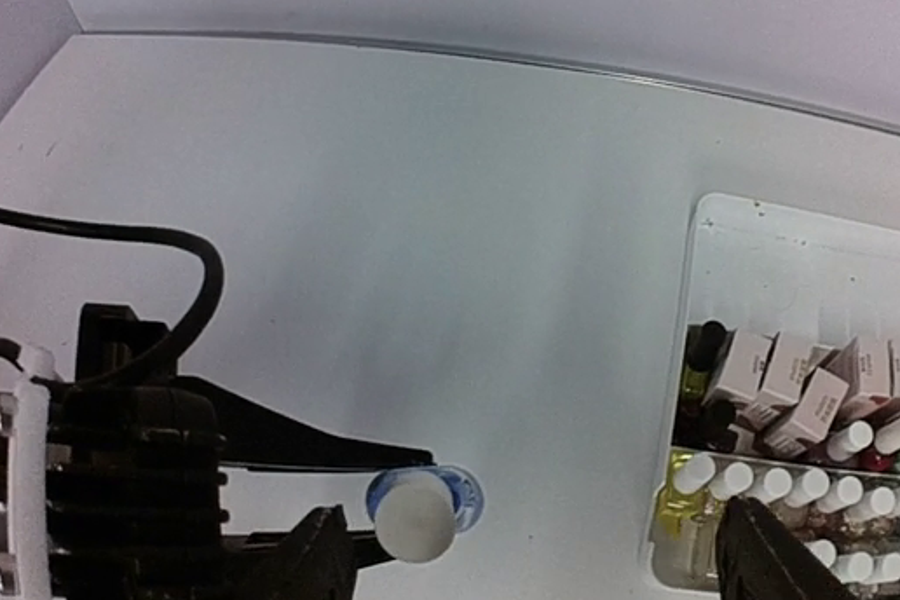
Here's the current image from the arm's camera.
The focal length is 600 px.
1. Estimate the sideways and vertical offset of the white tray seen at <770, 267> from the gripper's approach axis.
17.6 cm to the right, 11.9 cm down
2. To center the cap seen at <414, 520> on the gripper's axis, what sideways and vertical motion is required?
2.8 cm to the left, 3.1 cm down
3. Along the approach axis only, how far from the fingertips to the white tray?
around 30.1 cm
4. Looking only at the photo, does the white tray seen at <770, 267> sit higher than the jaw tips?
yes
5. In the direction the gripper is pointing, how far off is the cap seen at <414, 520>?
around 2.7 cm
